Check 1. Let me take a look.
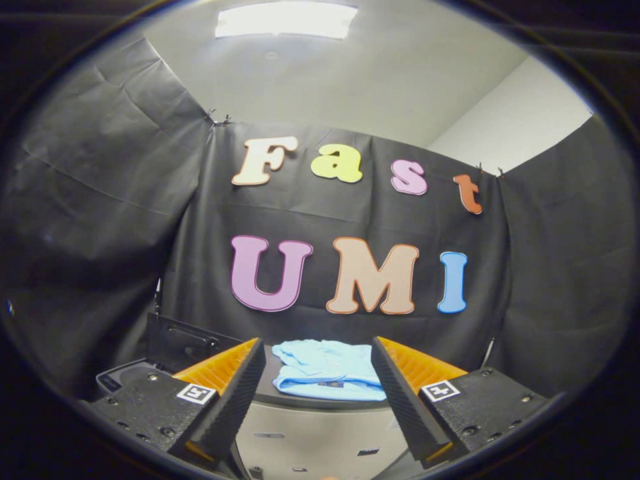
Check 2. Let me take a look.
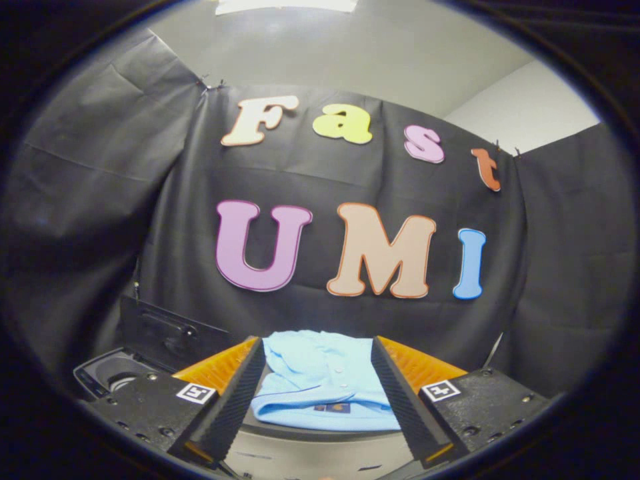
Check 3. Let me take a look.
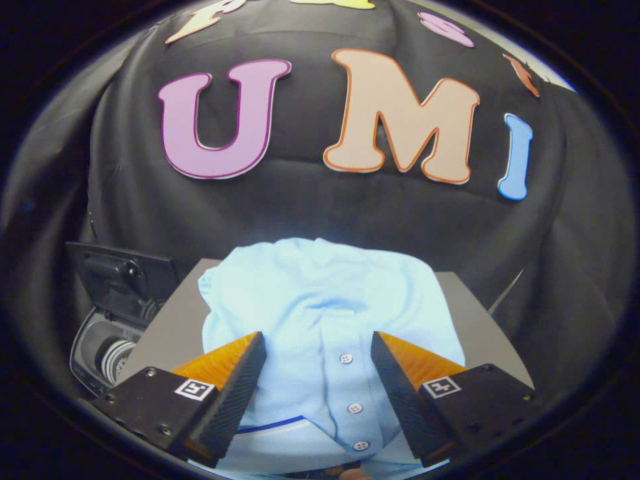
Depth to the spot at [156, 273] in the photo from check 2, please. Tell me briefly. About 23.0 inches from the camera.
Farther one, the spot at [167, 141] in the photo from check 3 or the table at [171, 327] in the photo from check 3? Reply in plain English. Looks like the spot at [167, 141] in the photo from check 3.
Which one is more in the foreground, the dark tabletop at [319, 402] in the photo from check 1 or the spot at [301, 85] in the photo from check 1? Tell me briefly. The dark tabletop at [319, 402] in the photo from check 1.
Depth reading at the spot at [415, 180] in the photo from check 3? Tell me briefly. Estimated at 14.7 inches.
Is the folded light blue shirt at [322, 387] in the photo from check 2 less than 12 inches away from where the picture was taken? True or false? true
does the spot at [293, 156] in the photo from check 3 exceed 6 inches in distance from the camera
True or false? true
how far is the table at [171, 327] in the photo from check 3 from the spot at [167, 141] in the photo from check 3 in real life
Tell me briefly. Roughly 17.3 inches.
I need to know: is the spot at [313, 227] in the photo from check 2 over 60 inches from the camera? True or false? false
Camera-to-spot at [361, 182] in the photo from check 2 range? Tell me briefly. Close to 25.6 inches.
